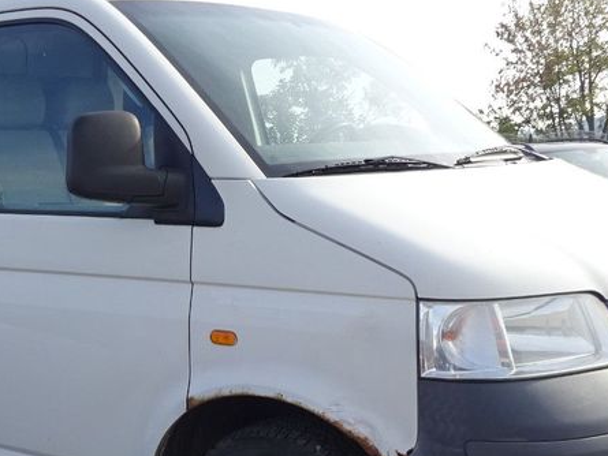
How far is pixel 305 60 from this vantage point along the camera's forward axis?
11.7 feet

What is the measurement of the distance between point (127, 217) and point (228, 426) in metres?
0.71

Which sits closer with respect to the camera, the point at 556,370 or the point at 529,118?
the point at 556,370

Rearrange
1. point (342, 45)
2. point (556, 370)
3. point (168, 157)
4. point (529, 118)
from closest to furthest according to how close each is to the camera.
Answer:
point (556, 370) → point (168, 157) → point (342, 45) → point (529, 118)

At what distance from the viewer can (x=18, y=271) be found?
3290 mm

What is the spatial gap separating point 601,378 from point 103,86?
5.70ft

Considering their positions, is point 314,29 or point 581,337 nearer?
point 581,337

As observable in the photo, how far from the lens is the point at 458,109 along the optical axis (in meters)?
3.96

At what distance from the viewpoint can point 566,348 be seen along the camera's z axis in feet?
8.39

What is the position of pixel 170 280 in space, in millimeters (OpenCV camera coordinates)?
(-393, 154, 2933)

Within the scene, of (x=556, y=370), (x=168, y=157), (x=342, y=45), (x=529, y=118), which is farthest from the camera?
(x=529, y=118)

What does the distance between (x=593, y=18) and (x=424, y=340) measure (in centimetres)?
3622

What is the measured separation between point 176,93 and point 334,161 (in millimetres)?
509

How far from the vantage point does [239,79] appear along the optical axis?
322cm

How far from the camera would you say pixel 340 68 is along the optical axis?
12.1 ft

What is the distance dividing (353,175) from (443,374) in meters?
0.72

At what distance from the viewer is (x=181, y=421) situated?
2.94 metres

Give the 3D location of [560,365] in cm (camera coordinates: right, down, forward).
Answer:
(63, 34, 253)

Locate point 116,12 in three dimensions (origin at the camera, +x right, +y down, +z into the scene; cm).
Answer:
(-60, -68, 323)

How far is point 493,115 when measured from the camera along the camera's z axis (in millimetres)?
37780

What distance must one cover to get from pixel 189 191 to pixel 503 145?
4.46ft

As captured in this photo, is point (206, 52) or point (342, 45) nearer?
point (206, 52)

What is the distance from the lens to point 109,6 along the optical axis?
3.27 meters
